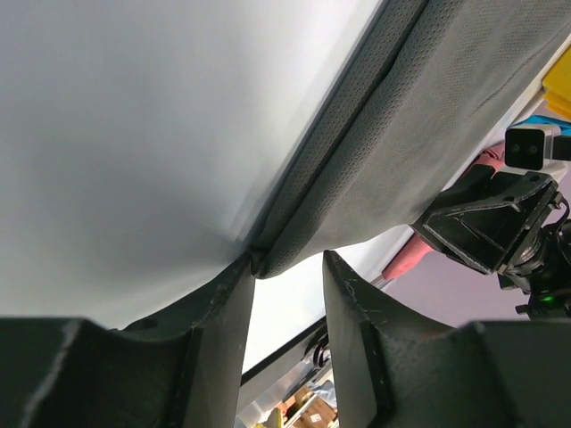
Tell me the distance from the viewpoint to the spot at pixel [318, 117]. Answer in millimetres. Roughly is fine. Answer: 121
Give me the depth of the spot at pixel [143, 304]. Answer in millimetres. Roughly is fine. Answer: 119
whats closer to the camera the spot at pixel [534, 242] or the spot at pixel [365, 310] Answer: spot at pixel [365, 310]
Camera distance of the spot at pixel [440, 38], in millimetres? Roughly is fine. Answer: 113
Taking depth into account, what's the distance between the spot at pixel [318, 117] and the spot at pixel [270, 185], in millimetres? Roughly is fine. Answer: 30
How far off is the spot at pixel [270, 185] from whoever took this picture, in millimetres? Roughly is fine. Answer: 128
